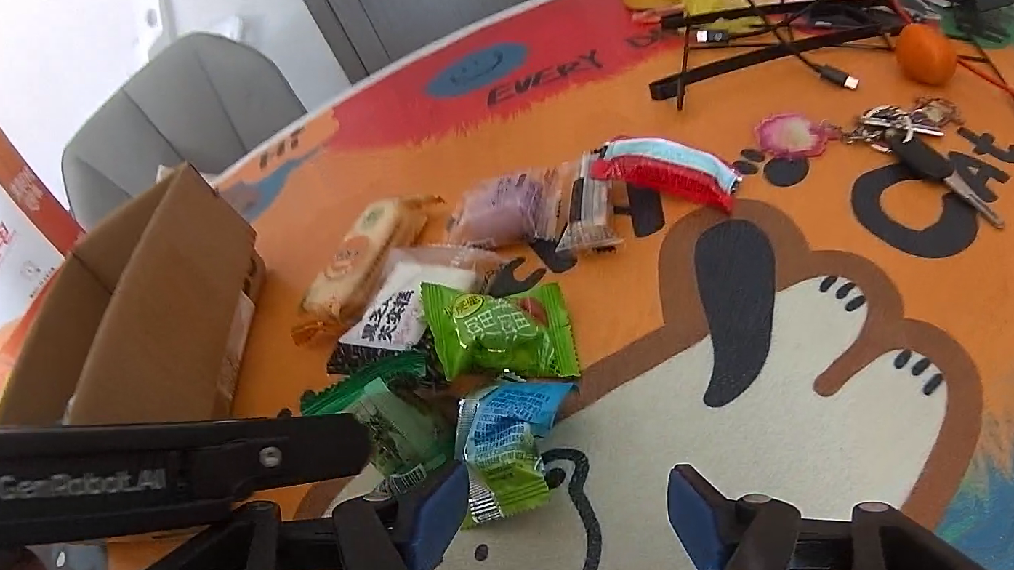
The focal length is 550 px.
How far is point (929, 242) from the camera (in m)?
0.202
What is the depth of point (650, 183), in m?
0.253
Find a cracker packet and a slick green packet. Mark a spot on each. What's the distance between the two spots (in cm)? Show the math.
Cracker packet: at (338, 294), depth: about 25.5 cm
Slick green packet: at (523, 333), depth: about 20.8 cm
Offset across the image: about 10.0 cm
Depth offset = 25.5 - 20.8 = 4.7 cm
Total distance = sqrt(offset across the image^2 + depth offset^2) = sqrt(10.0^2 + 4.7^2) = 11.0 cm
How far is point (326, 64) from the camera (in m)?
1.609
